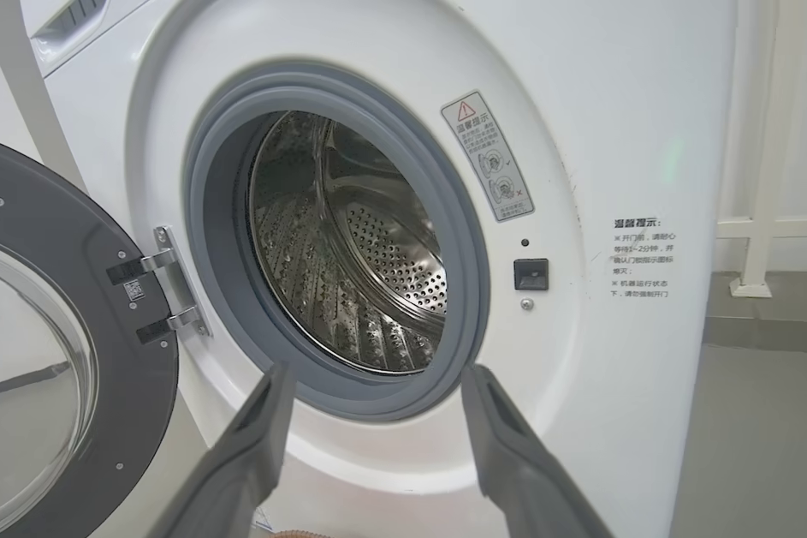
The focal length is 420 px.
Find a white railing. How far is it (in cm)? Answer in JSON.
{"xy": [768, 224], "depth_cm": 75.9}
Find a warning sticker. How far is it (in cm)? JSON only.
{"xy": [488, 155], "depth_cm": 25.4}
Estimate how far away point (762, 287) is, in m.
0.801
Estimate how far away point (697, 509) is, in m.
0.535
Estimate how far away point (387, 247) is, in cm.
66.7
